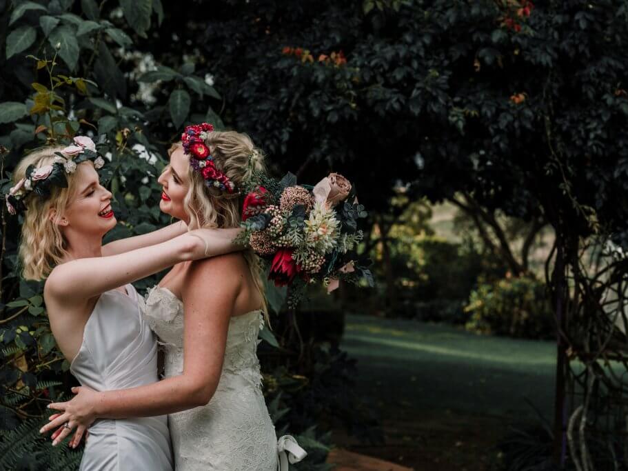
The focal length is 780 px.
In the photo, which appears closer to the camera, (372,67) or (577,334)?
(372,67)

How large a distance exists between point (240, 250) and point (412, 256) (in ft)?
65.4

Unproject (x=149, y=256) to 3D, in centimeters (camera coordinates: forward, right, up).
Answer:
(191, -40, -5)

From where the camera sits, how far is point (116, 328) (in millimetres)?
2086

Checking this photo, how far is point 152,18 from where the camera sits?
16.8ft

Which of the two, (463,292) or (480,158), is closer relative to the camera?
(480,158)

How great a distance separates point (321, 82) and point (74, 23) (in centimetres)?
131

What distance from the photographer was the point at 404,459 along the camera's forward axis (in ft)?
21.0

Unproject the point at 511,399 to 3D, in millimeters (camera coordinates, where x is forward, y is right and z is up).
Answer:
(9591, 2425, -2018)

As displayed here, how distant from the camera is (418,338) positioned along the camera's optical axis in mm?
16251

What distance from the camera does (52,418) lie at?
1.93 meters

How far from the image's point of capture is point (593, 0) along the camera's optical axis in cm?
408

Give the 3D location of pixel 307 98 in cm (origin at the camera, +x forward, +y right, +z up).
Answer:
(420, -4, 74)

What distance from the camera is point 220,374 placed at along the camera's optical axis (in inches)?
80.3

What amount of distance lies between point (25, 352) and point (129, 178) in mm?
952

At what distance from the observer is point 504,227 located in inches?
837

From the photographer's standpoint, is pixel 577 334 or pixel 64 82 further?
pixel 577 334

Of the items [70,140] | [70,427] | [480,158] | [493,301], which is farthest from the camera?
[493,301]

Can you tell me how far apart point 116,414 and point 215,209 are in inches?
22.7

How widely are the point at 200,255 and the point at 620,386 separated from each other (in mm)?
4093

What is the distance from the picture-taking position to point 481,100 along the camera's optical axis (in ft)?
13.6

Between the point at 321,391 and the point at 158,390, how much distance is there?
3.35 m

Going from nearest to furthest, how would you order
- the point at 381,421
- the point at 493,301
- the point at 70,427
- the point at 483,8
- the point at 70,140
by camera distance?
the point at 70,427, the point at 70,140, the point at 483,8, the point at 381,421, the point at 493,301
